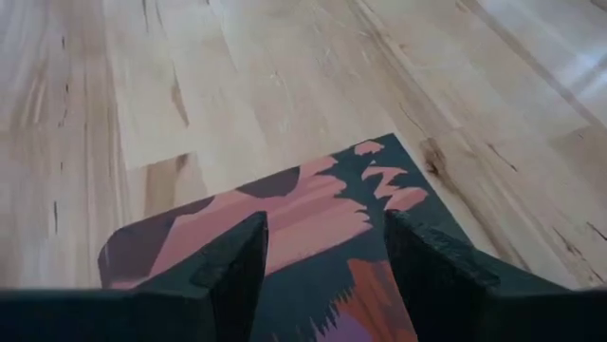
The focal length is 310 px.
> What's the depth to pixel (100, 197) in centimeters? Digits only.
17.8
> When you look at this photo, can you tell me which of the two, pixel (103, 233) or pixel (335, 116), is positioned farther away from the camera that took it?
pixel (335, 116)
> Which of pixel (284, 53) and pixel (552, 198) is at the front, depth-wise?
pixel (552, 198)
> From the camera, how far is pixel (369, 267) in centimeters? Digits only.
16.2
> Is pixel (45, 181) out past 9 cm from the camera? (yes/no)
yes
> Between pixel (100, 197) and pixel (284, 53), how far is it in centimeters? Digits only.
16.2
